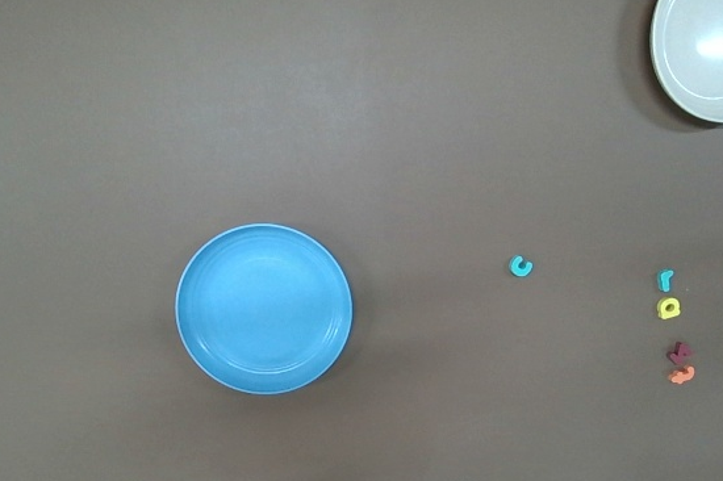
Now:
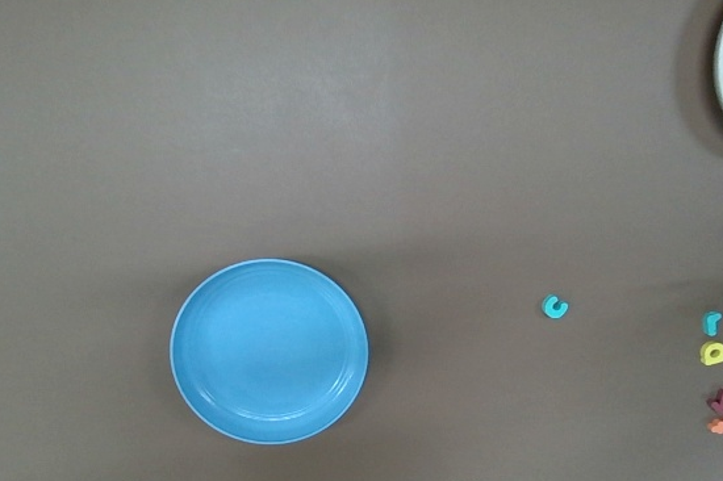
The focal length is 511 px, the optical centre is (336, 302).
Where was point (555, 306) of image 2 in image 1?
[520, 266]
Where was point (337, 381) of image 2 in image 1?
[325, 336]
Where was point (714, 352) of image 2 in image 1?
[669, 307]
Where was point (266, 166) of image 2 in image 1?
[257, 143]
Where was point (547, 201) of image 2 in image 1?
[508, 170]
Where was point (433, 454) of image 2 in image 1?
[415, 405]
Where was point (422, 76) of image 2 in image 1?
[392, 61]
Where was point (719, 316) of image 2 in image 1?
[672, 272]
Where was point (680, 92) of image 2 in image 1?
[622, 70]
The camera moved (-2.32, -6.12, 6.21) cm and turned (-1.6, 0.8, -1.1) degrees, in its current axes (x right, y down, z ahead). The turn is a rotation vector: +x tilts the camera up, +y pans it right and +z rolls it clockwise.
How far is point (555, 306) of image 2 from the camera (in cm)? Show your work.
Match in image 1: (520, 266)
Lens distortion: small
With the camera's turn undone = (520, 266) rotated by (1.6, -0.8, 1.1) degrees = (513, 255)
Disparity in y = 255 - 306 = -51 px
Pixels from centre = 255 - 302 = -47 px
Depth = (focal length * move down - pixels from centre * move ahead) / disparity = (511 * (-6.12) - (-47) * 6.21) / (-51) = (-3127.32 - (-291.87)) / (-51) = -2835.45 / (-51) = 55.6 cm
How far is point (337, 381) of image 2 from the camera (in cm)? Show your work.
Match in image 1: (325, 336)
Lens distortion: small
With the camera's turn undone = (325, 336) rotated by (1.6, -0.8, 1.1) degrees = (317, 321)
Disparity in y = 321 - 381 = -60 px
Pixels from centre = 321 - 302 = 19 px
Depth = (focal length * move down - pixels from centre * move ahead) / disparity = (511 * (-6.12) - 19 * 6.21) / (-60) = (-3127.32 - 117.99) / (-60) = -3245.31 / (-60) = 54.1 cm
